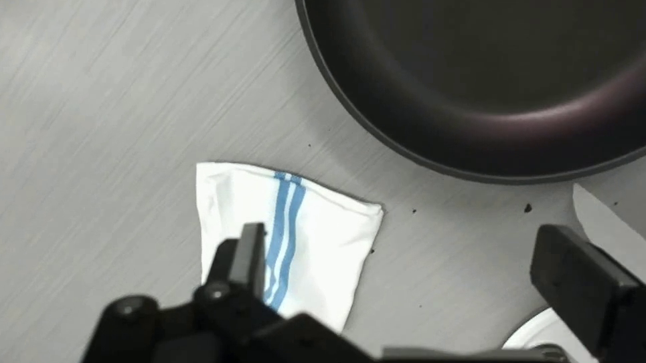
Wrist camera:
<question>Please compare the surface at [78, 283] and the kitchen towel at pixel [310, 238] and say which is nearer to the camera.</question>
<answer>The kitchen towel at pixel [310, 238].</answer>
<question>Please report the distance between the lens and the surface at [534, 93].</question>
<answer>~15.2 inches.</answer>
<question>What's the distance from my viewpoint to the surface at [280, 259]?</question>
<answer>~16.7 inches.</answer>
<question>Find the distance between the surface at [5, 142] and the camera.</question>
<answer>~16.9 inches.</answer>
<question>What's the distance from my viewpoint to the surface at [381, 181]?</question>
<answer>~16.9 inches.</answer>
